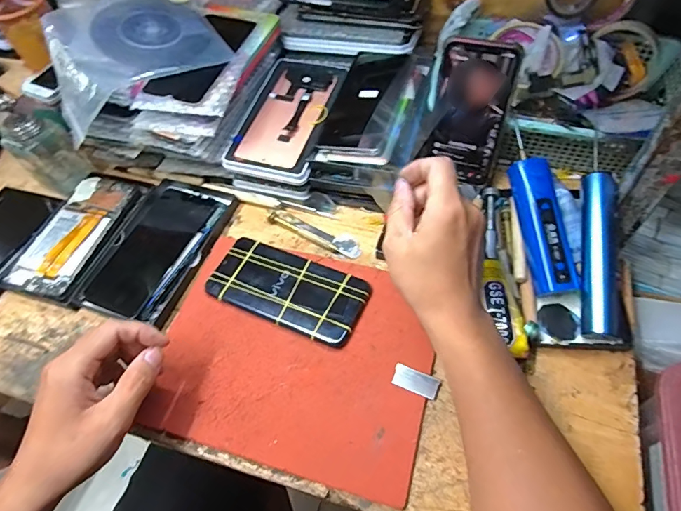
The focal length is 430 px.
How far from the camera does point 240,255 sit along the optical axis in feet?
1.52

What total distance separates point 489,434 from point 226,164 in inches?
14.91

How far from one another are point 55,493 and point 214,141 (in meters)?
0.35

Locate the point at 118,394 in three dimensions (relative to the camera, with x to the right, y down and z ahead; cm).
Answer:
(-16.5, 10.3, 32.6)

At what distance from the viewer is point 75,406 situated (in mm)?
311

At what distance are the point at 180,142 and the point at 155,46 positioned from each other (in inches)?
4.20

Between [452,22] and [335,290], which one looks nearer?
[335,290]

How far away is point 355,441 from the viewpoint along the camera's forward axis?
358 millimetres

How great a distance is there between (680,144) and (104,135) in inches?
22.23

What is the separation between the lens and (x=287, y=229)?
0.49 metres

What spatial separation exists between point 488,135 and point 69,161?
51.2cm

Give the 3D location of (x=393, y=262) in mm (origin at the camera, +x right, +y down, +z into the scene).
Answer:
(42, 5, 340)

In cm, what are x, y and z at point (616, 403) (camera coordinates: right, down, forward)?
(22.9, 12.2, 35.6)

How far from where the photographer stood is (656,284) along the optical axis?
508 mm

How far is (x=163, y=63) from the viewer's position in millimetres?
462

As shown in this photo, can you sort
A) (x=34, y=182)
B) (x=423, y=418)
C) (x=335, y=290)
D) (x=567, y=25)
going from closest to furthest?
(x=423, y=418) → (x=335, y=290) → (x=567, y=25) → (x=34, y=182)

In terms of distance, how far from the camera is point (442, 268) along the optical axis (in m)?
0.32

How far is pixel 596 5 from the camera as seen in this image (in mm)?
490

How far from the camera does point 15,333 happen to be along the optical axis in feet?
1.47

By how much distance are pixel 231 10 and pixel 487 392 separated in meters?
0.52

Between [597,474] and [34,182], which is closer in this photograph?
[597,474]

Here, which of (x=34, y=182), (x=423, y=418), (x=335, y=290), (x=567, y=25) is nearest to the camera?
(x=423, y=418)

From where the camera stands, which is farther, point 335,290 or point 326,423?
point 335,290
